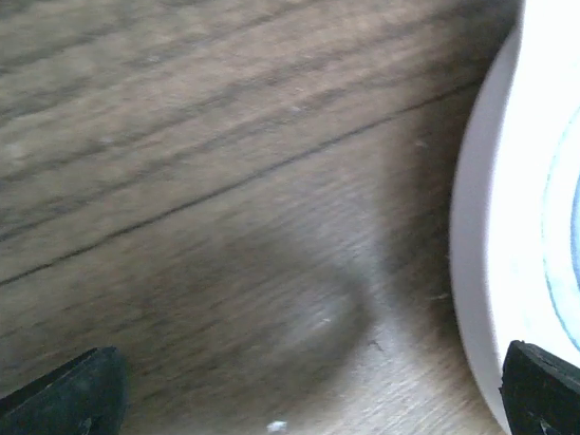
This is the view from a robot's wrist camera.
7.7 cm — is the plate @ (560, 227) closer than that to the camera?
No

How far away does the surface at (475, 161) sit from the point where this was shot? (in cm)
Maybe 11 cm.

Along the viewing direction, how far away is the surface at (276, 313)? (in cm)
Depth: 11 cm.

